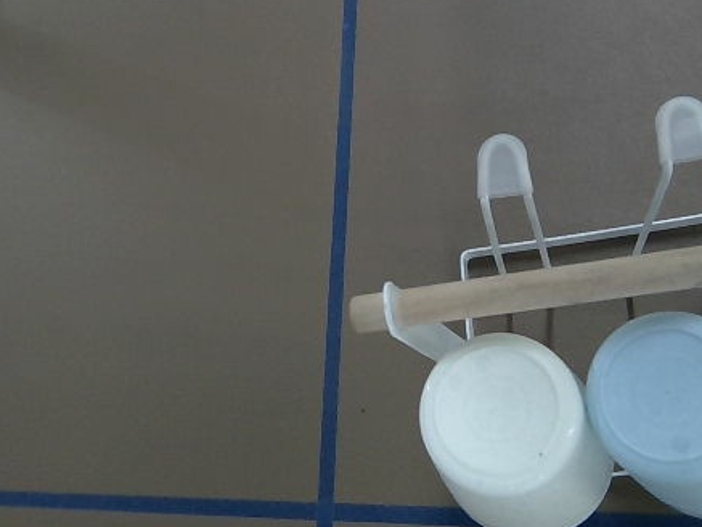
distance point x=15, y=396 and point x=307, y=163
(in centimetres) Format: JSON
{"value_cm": 25.7}
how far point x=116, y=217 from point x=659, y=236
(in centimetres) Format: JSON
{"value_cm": 36.2}
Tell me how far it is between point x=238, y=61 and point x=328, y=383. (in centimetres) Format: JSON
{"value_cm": 24.0}
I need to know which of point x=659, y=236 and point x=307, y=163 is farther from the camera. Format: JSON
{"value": "point x=307, y=163"}
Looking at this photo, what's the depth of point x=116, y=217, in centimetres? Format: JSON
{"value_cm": 53.7}
